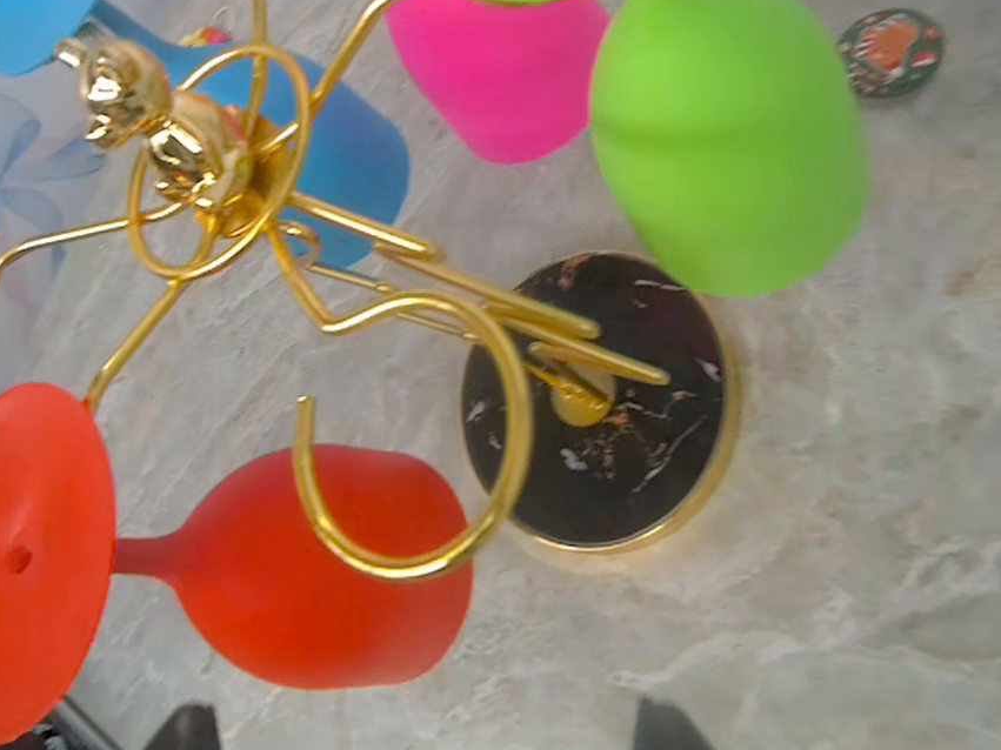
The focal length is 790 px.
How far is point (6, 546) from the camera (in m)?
0.188
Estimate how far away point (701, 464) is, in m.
0.393
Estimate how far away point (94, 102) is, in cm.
20.7
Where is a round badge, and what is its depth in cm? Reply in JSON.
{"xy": [896, 41], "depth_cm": 42.4}
